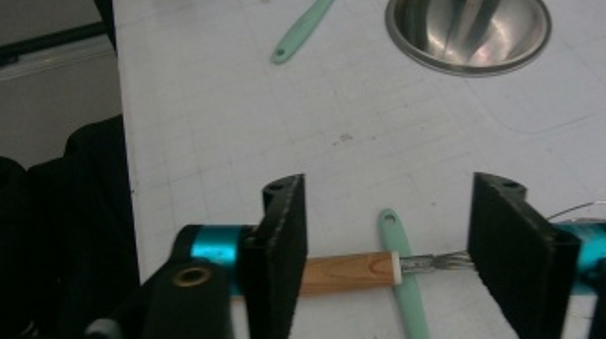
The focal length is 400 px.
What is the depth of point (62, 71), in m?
1.232
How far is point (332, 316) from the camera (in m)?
0.235
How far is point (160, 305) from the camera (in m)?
0.061
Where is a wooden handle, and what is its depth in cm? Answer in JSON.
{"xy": [360, 271], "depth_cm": 22.7}
